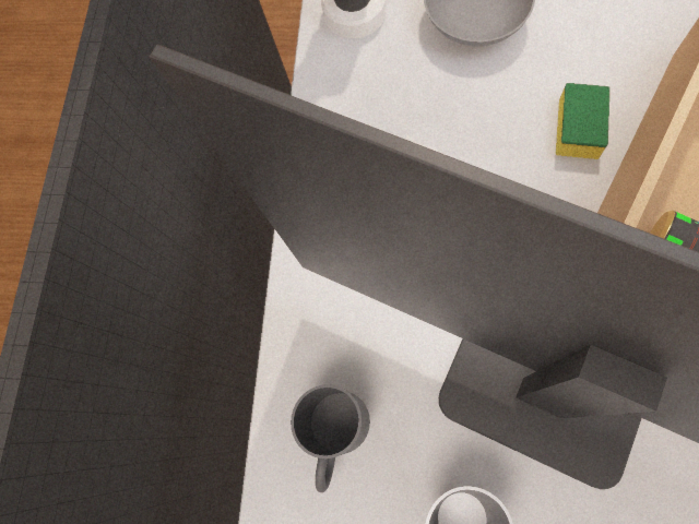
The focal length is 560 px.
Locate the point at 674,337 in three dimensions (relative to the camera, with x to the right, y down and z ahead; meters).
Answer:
(0.182, 0.043, 0.303)

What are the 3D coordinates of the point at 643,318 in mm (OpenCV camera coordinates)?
(162, 31, 297)

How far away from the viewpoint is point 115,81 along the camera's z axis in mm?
537

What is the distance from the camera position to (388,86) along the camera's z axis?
788 mm

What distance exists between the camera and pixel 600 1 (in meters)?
0.788

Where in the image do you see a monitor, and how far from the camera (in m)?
(541, 296), 0.344 m

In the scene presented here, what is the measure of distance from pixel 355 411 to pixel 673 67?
1.908 ft

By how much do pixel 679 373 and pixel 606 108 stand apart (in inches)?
17.60

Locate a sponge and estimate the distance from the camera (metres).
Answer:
(583, 120), 0.696 metres

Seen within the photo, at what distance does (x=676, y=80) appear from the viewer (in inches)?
23.26

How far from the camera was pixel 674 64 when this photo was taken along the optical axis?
67.9 centimetres

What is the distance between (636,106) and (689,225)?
20.9 centimetres

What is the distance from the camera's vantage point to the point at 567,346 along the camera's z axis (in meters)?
0.427

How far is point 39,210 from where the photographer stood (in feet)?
1.541

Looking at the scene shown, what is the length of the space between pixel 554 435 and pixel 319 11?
671 mm

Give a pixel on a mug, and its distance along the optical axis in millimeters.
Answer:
(329,427), 661 millimeters

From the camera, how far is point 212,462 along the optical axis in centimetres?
81.9
